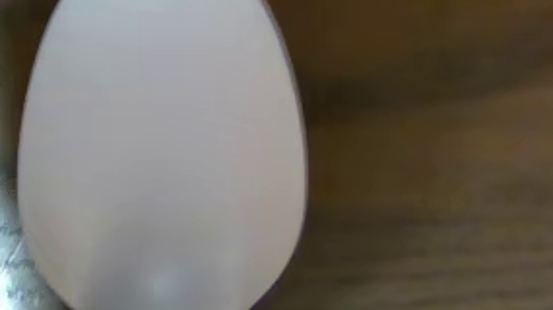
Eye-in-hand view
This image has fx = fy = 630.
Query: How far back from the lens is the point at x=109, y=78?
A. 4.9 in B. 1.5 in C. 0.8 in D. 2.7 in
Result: D. 2.7 in
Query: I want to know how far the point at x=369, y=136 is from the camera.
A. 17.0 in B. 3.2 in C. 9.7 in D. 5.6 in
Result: B. 3.2 in
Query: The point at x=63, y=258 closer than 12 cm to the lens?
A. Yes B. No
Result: A. Yes
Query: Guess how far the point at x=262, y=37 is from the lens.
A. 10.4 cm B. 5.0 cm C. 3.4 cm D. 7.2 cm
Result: D. 7.2 cm
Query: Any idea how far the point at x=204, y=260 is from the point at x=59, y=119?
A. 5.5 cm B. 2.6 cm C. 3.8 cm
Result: B. 2.6 cm
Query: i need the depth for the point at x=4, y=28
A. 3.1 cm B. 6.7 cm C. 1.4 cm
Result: B. 6.7 cm
